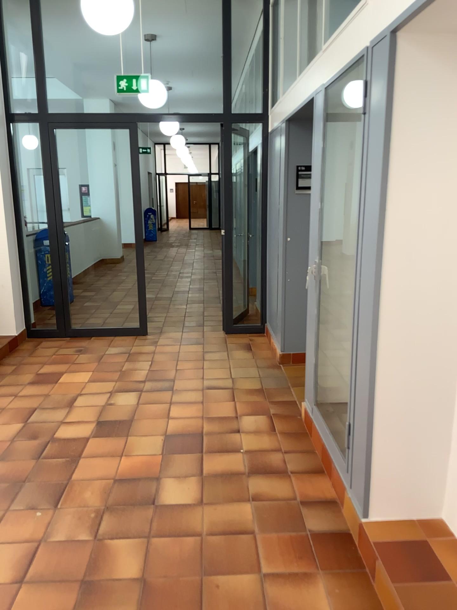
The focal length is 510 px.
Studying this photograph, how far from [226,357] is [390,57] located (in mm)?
3322

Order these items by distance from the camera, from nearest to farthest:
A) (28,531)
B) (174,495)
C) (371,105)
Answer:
(371,105) → (28,531) → (174,495)

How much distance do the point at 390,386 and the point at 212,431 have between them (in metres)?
1.53

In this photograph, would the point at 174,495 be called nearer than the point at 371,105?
No

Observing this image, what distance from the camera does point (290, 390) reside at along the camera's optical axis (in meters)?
4.07

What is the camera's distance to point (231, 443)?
3227mm

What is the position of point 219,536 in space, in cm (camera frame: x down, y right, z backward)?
(111, -4, -236)

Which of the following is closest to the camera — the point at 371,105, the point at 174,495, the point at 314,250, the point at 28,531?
the point at 371,105

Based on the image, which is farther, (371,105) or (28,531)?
(28,531)

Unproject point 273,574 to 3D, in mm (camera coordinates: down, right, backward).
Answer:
(1156, 194, -2121)

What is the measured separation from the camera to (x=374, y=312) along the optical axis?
2121 mm

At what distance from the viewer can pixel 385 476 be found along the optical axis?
229 cm

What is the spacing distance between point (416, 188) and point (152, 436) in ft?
7.36

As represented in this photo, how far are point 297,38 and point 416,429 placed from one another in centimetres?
252

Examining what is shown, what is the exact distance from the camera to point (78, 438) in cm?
328

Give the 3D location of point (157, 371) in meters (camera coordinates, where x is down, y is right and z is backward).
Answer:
(0.65, -0.62, -4.47)

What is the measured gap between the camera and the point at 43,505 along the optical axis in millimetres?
2584

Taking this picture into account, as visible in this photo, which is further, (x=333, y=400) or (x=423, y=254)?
(x=333, y=400)

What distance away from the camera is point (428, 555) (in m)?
2.07

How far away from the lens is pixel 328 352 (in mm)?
3480

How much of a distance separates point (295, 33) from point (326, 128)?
2.34 ft

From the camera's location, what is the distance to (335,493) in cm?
267

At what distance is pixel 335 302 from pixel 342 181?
2.60ft
